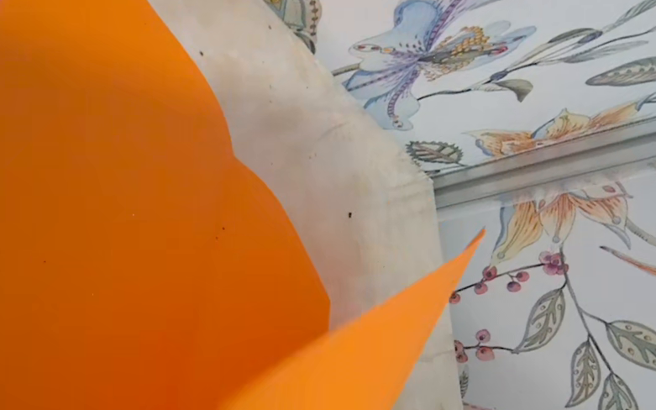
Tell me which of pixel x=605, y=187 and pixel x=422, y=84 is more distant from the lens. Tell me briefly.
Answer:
Of the pair pixel x=605, y=187 and pixel x=422, y=84, the one farther out is pixel x=605, y=187.
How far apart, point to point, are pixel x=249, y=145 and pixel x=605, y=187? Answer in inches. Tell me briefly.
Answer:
The segment joining pixel x=249, y=145 and pixel x=605, y=187 has a length of 20.2 inches.
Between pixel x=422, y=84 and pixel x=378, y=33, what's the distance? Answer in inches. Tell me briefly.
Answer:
Measured in 3D, the distance from pixel x=422, y=84 to pixel x=378, y=33 is 3.6 inches.
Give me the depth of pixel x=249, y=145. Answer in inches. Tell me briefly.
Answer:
The distance from the camera to pixel x=249, y=145 is 10.1 inches.
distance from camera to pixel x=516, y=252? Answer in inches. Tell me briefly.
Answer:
In this image, the depth of pixel x=516, y=252 is roughly 26.8 inches.
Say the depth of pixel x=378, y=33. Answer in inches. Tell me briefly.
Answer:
From the lens, pixel x=378, y=33 is about 15.0 inches away.
